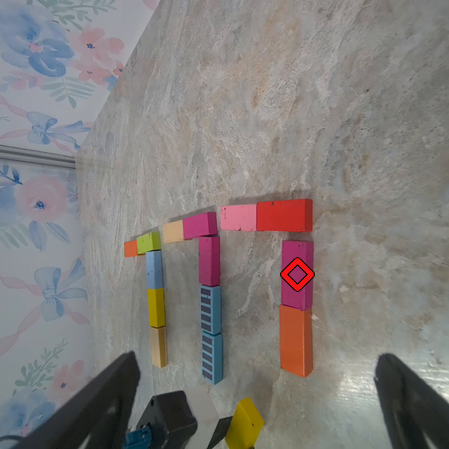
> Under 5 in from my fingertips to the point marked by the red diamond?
No
